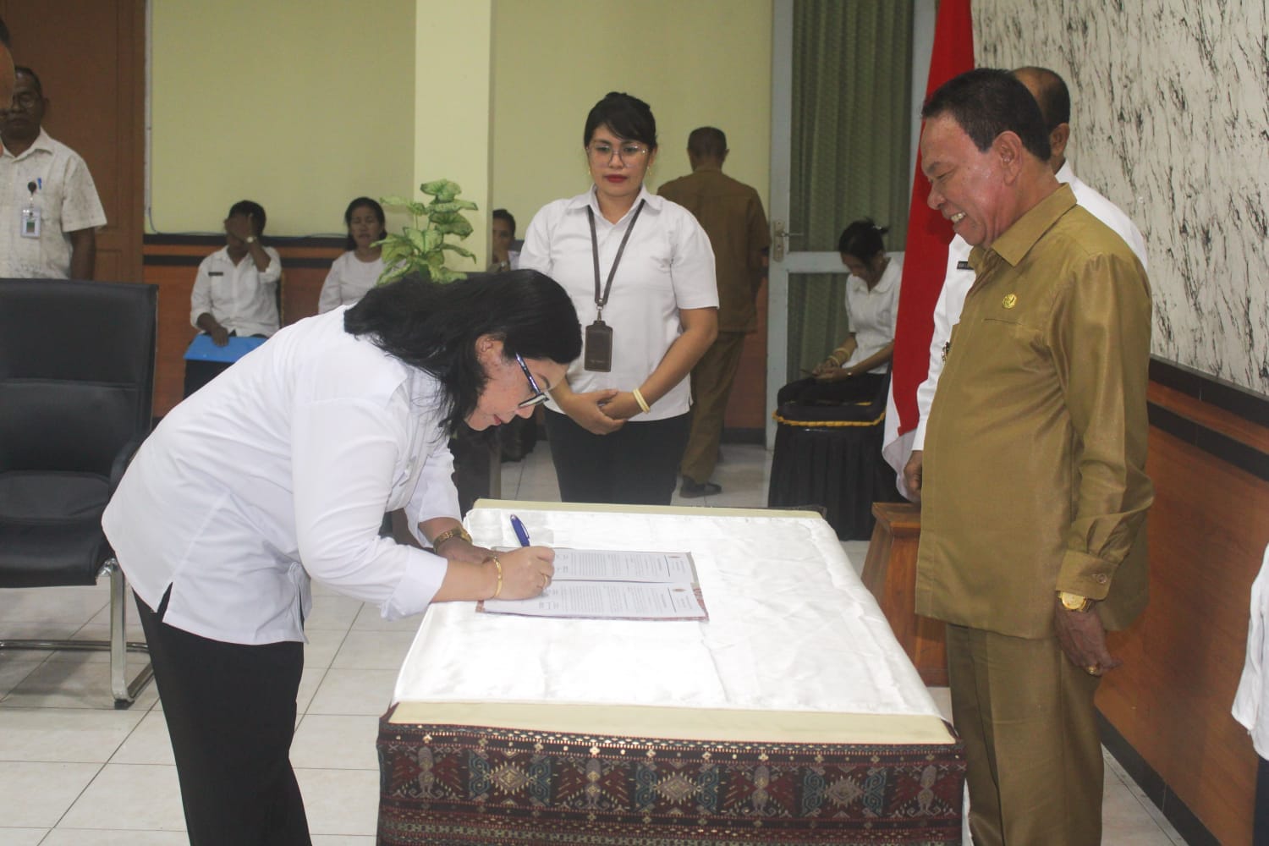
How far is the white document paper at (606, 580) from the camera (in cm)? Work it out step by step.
Edge pixels: (477, 604), (706, 610)
Real size ≈ 35.0 cm
Size in the image = √((706 − 477)² + (610 − 604)²) = 229 px
Focal length ≈ 1190 px
Distance = focal length × real size ÷ size in the image = 1190 × 35.0 ÷ 229 = 181.9 cm
